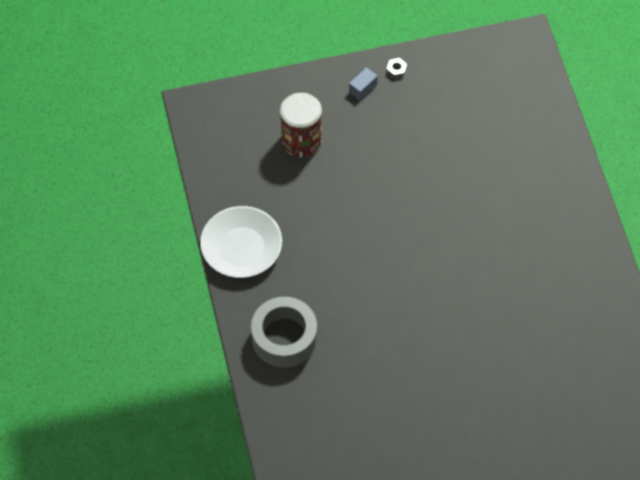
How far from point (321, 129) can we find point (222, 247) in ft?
0.949

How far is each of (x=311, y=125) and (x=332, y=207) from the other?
15.6cm

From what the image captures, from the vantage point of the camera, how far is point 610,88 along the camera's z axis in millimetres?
4596

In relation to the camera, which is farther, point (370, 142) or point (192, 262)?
point (192, 262)

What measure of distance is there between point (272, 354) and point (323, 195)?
1.171 ft

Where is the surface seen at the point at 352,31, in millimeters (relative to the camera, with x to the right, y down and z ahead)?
(78, -503, 4680)

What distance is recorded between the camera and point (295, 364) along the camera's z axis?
3.365 m

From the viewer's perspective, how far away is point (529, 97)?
143.26 inches

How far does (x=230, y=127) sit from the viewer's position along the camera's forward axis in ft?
11.842

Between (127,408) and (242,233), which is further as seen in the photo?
(127,408)

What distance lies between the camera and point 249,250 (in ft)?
11.406

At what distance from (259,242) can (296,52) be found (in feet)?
4.110

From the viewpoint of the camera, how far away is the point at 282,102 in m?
3.636

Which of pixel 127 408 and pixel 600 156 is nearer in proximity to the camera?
pixel 127 408

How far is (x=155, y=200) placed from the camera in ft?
14.605

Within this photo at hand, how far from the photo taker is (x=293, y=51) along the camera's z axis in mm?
4652

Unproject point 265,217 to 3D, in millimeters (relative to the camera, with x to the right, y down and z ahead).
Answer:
(-98, -40, 3489)
